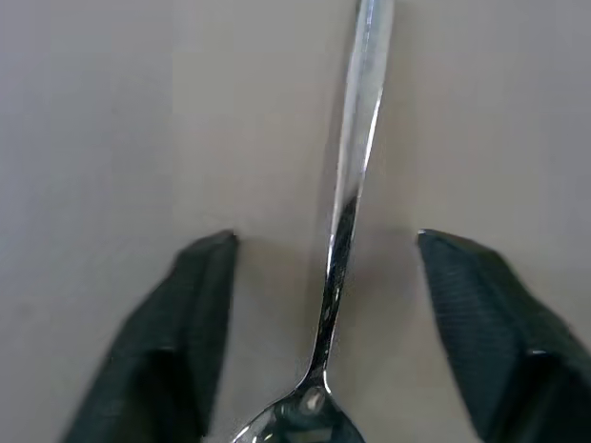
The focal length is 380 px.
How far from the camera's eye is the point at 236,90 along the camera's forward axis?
0.340ft

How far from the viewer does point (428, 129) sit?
0.354ft

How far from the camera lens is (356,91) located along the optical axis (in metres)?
0.103

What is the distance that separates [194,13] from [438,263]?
9.3 centimetres

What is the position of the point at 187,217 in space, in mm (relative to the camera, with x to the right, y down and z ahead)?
(-28, -1, 100)

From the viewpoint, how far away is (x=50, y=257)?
0.092 metres

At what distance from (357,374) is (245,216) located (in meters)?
0.051

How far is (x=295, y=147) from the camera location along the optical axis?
0.104 meters

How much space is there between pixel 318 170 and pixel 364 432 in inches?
2.75

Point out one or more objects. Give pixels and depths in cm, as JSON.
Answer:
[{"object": "spoon", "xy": [347, 200], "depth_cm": 10.3}]

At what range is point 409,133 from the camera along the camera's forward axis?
0.107 meters

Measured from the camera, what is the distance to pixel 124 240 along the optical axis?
96 millimetres

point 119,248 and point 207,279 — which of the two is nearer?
point 207,279

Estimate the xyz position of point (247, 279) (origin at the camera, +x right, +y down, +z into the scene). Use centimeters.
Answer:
(-1.3, 1.5, 10.0)

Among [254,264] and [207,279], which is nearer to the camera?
[207,279]

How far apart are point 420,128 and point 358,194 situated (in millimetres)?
27

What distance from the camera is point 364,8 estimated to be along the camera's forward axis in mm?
107
